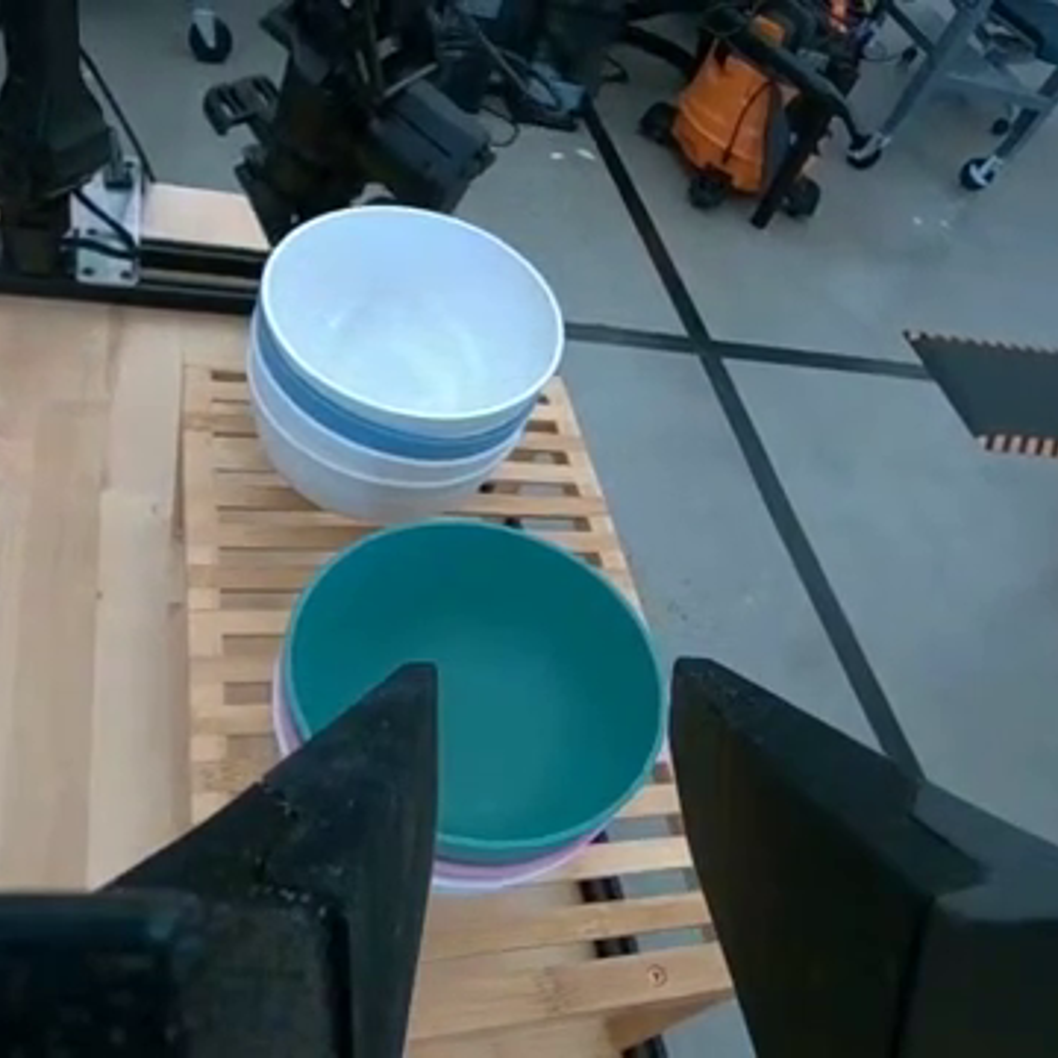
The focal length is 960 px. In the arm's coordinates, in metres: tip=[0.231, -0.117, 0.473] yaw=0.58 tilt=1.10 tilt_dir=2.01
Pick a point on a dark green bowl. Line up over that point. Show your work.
Dark green bowl: pixel (474, 683)
Going straight down, the gripper lands: below the image
Error right in the image ≈ 0.066 m
Error up in the image ≈ 0.167 m
Image right, in the arm's axes = (cos(yaw), sin(yaw)) = (cos(0.58), sin(0.58)) = (0.836, 0.548)
Image up, in the arm's axes = (-sin(yaw), cos(yaw)) = (-0.548, 0.836)
Move = error right * image right + error up * image up = 0.066 * (0.836, 0.548) + 0.167 * (-0.548, 0.836) = (-0.036, 0.176) m
New position = tip + move = (0.231, -0.117) + (-0.036, 0.176) = (0.195, 0.059) m
Length of the move = sqrt((-0.036)^2 + 0.176^2) = 0.180 m
Lined up already (within 0.02 m)? 0.180 >= 0.02, so no
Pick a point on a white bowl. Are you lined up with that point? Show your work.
White bowl: pixel (404, 310)
Going straight down, the gripper lands: below the image
Error right in the image ≈ 0.020 m
Error up in the image ≈ 0.384 m
Image right, in the arm's axes = (cos(yaw), sin(yaw)) = (cos(0.58), sin(0.58)) = (0.836, 0.548)
Image up, in the arm's axes = (-sin(yaw), cos(yaw)) = (-0.548, 0.836)
Move = error right * image right + error up * image up = 0.020 * (0.836, 0.548) + 0.384 * (-0.548, 0.836) = (-0.194, 0.332) m
New position = tip + move = (0.231, -0.117) + (-0.194, 0.332) = (0.037, 0.215) m
Length of the move = sqrt((-0.194)^2 + 0.332^2) = 0.385 m
Lined up (within 0.02 m)? 0.385 >= 0.02, so no
